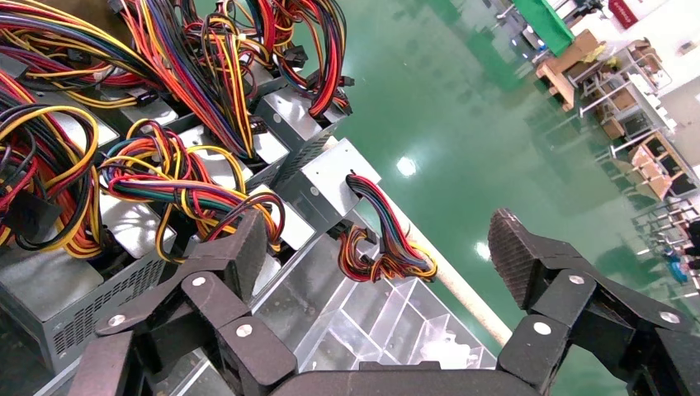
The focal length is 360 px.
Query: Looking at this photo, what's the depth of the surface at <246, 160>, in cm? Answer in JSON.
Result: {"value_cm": 32.9}
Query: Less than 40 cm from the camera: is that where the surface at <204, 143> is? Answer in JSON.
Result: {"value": true}
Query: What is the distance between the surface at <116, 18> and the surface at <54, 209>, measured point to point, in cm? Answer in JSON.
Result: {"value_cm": 23.8}
